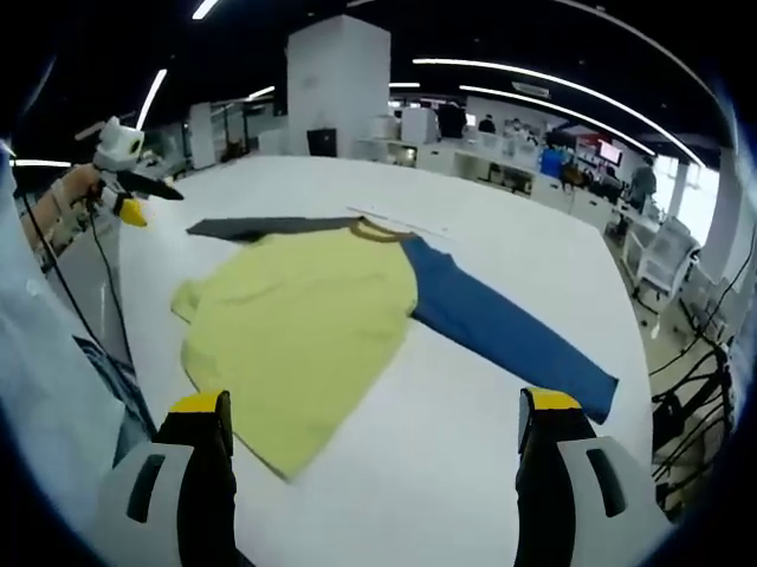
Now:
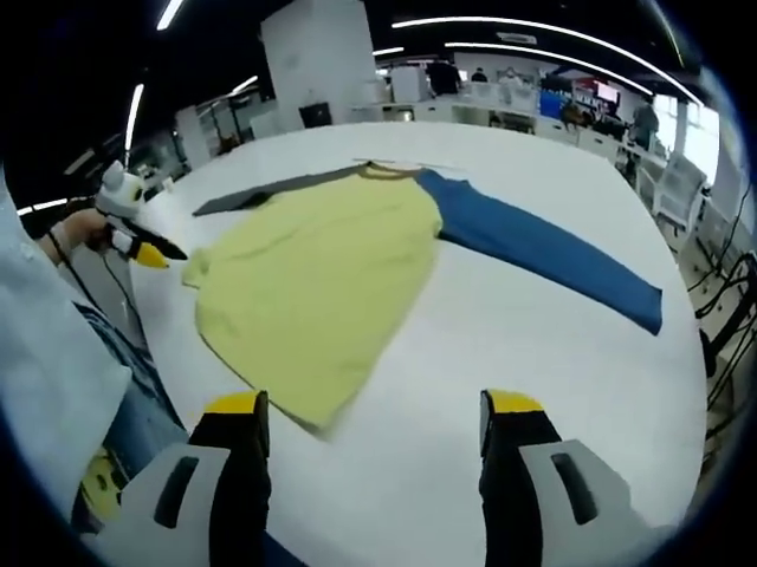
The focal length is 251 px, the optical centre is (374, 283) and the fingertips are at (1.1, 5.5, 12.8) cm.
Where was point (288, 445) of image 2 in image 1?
[259, 483]
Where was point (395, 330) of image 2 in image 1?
[359, 401]
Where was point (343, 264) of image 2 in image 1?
[322, 331]
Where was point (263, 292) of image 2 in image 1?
[247, 345]
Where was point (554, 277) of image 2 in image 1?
[511, 367]
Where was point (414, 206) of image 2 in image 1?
[395, 277]
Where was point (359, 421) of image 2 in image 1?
[321, 473]
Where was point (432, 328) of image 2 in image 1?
[394, 403]
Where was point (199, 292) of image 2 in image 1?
[187, 327]
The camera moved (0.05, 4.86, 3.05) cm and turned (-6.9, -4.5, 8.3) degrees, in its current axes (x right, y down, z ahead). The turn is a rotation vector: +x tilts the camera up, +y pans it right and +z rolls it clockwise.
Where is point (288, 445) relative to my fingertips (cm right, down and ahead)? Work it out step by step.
Same point in image 1: (259, 483)
Lens distortion: too large to triangulate
Depth by eye ≈ 13.8 cm
Right of the camera ≈ -5.9 cm
Down from the camera ≈ 11.2 cm
Offset = (right, down, depth) - fingertips = (-5.9, 11.2, 13.8) - (1.1, 5.5, 12.8) = (-7.0, 5.7, 1.0) cm
Between the fingers? no
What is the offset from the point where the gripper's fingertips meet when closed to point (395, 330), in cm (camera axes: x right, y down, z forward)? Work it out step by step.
Same point in image 1: (359, 401)
Lens distortion: too large to triangulate
Depth by eye ≈ 19.9 cm
Right of the camera = (x - centre x) · depth / focal length = (395 - 374) · 19.9 / 251 = 1.7 cm
Down from the camera = (y - centre y) · depth / focal length = (330 - 283) · 19.9 / 251 = 3.7 cm
Offset = (right, down, depth) - fingertips = (1.7, 3.7, 19.9) - (1.1, 5.5, 12.8) = (0.6, -1.8, 7.1) cm
Between the fingers? no
